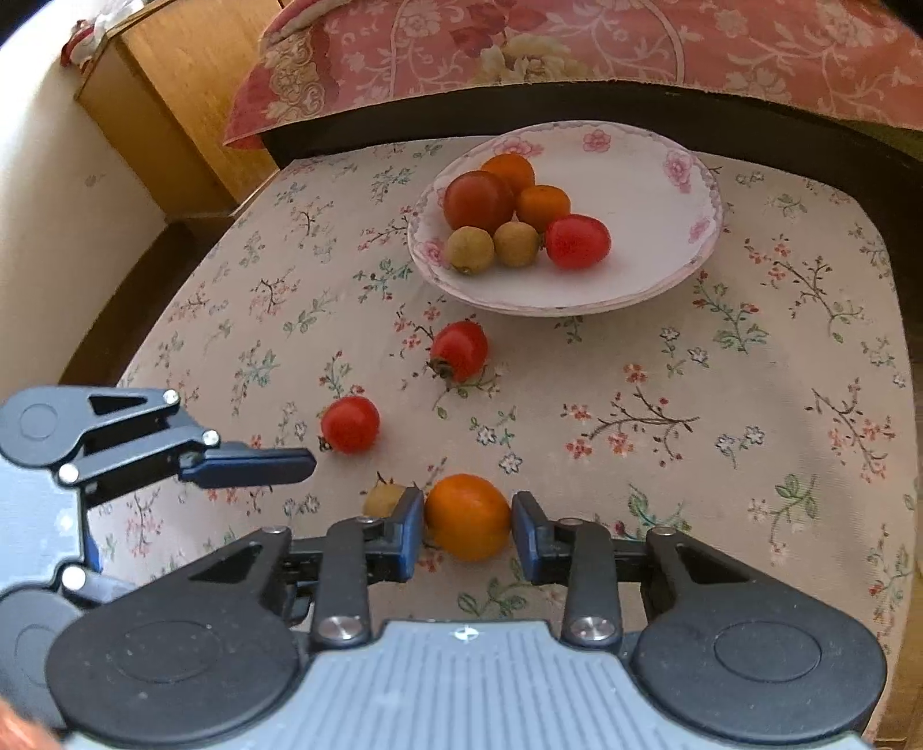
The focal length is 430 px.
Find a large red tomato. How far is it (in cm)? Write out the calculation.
Position in the image: (460, 347)
Edges: (452, 379), (466, 320)
Apparent size = sqrt((466 - 452)**2 + (379 - 320)**2) = 61 px
Actual size ~ 3.0 cm
Depth = focal length * actual size / apparent size = 430 * 3.0 / 61 = 21.1 cm
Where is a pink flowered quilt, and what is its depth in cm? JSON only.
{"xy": [296, 79], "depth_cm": 33.5}
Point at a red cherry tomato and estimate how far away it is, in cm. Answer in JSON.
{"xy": [578, 240], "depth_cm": 20.2}
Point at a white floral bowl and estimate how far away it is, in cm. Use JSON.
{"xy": [652, 191], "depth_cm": 22.7}
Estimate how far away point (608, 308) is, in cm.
17.1
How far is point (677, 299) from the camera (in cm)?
20.1
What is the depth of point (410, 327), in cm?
24.7
